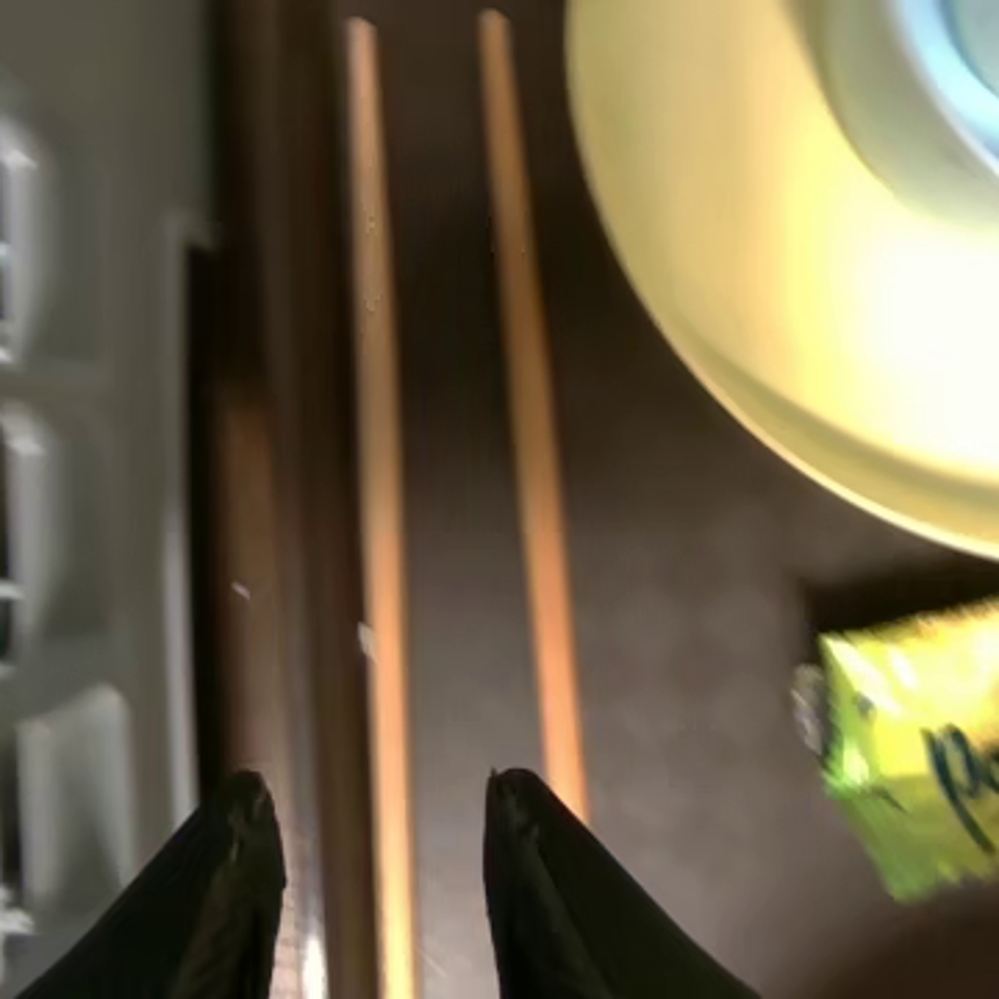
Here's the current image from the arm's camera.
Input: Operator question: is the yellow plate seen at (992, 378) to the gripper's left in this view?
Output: No
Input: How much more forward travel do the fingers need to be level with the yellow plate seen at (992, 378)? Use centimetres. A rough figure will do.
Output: 9
